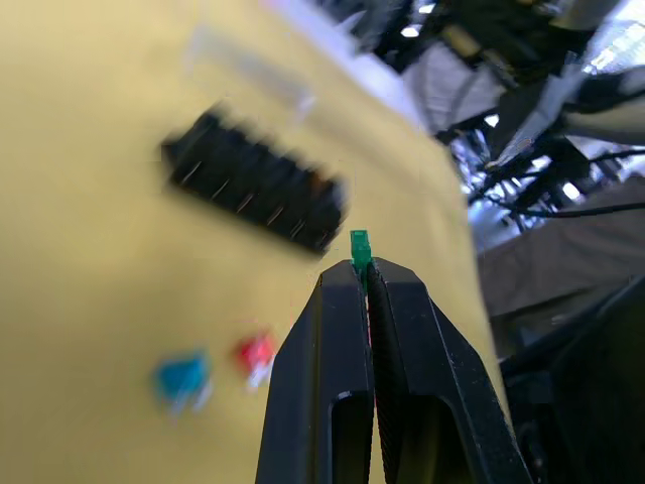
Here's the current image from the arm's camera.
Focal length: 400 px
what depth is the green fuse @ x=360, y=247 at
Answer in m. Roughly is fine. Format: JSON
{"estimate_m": 0.10}
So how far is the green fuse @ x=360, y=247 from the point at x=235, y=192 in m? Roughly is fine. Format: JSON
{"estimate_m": 0.12}
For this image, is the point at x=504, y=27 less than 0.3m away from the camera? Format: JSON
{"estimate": true}
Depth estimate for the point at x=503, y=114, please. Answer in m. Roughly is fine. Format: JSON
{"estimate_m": 0.20}
